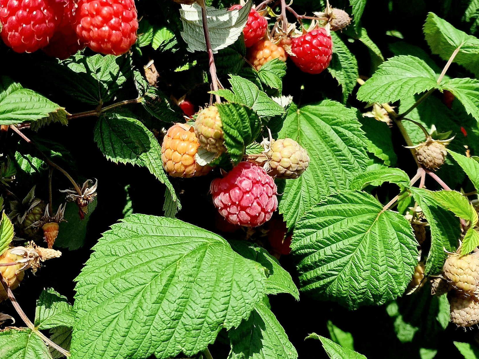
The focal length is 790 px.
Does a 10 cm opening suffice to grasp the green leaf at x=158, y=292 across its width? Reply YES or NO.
YES

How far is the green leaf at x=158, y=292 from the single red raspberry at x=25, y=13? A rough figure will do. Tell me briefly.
~9 cm

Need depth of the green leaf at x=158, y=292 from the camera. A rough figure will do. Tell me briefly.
25 cm or so.

